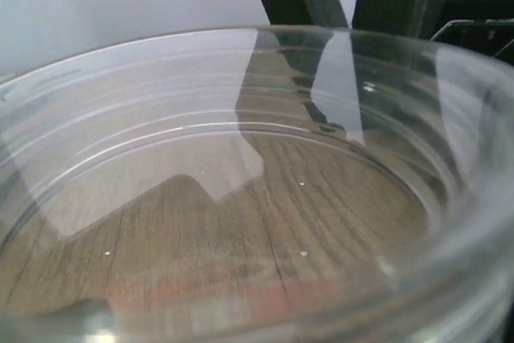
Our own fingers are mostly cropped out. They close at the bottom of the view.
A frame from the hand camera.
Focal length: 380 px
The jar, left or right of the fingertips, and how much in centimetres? right: 1.6
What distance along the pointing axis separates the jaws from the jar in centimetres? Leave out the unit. 11.8
